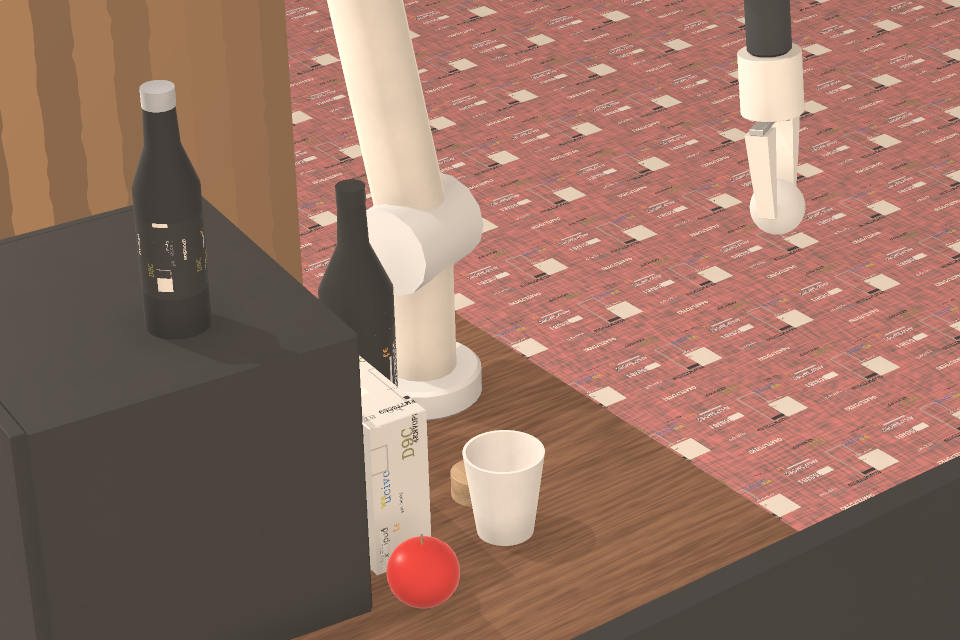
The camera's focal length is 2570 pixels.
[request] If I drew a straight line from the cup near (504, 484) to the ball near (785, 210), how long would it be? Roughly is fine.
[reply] 38cm.
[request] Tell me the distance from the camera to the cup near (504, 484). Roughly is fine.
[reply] 247cm.
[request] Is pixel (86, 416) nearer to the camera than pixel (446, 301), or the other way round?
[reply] Pixel (86, 416).
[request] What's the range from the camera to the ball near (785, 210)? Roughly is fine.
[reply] 238cm.
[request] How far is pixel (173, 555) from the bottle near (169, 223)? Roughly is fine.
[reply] 30cm.
